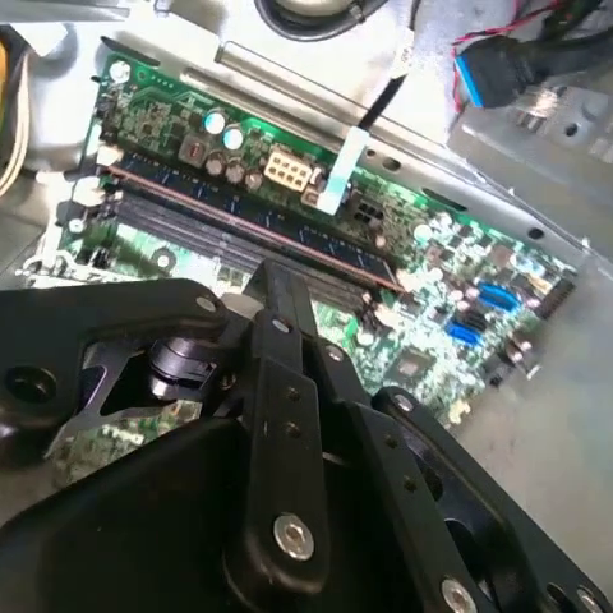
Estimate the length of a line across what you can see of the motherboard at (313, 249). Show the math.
True size ≈ 23.8 cm
Opposite edges: (93, 169), (539, 331)
Apparent size = √((539 − 93)² + (331 − 169)²) = 475 px
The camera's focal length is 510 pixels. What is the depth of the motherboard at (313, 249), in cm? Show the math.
Depth = focal length × true size ÷ apparent size = 510 × 23.8 ÷ 475 = 25.6 cm
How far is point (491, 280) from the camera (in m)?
0.254
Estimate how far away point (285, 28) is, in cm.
20.6
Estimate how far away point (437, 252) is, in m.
0.244
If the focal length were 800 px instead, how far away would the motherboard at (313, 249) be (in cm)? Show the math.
Depth = focal length × true size ÷ apparent size = 800 × 23.8 ÷ 475 = 40.1 cm
